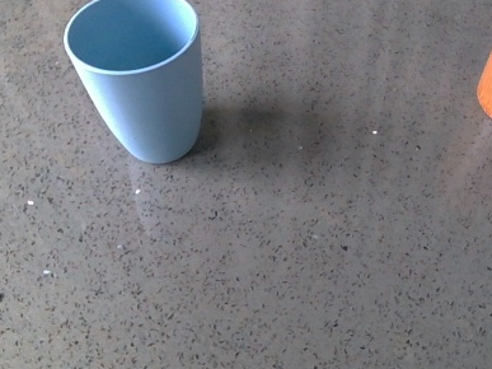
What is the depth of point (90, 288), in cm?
30.5
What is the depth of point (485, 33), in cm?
46.1
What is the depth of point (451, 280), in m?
0.314
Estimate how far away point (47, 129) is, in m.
0.385
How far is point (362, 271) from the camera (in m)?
0.315
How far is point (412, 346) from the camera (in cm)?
28.8
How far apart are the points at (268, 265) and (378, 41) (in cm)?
23.9
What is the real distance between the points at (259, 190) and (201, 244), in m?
0.055
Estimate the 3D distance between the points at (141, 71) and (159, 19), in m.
0.067
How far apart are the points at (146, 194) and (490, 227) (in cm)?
23.8
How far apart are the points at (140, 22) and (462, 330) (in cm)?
28.3
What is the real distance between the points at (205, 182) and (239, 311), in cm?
9.4
